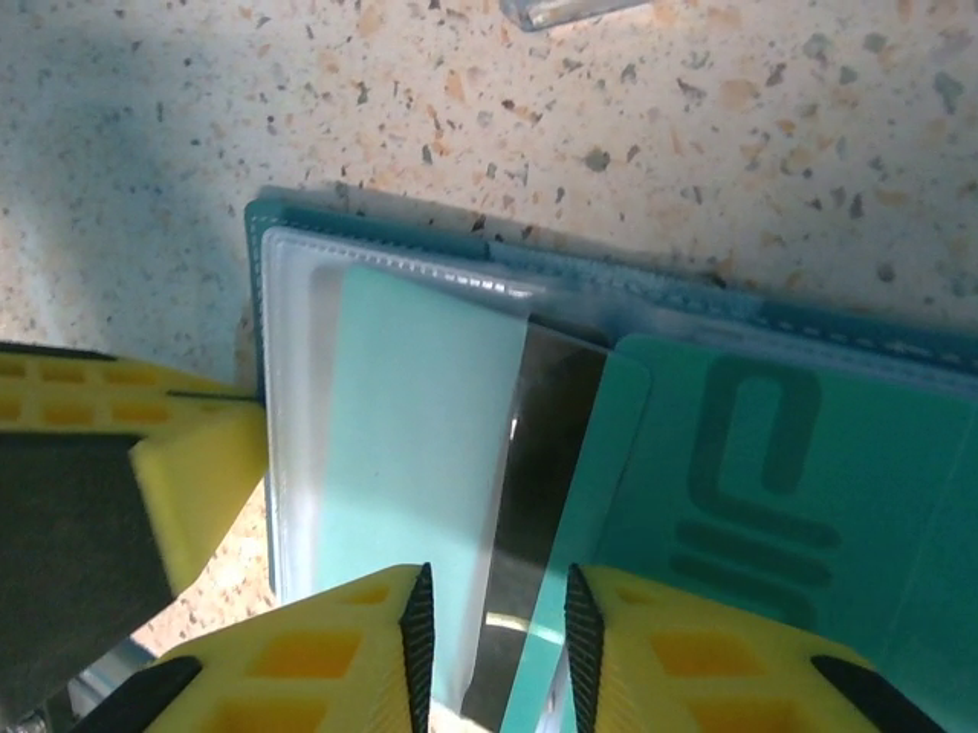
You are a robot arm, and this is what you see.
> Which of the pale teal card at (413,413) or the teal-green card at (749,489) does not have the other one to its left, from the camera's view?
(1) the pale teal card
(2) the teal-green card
1
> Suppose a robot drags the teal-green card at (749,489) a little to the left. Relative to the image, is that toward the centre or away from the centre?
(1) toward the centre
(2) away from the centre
1
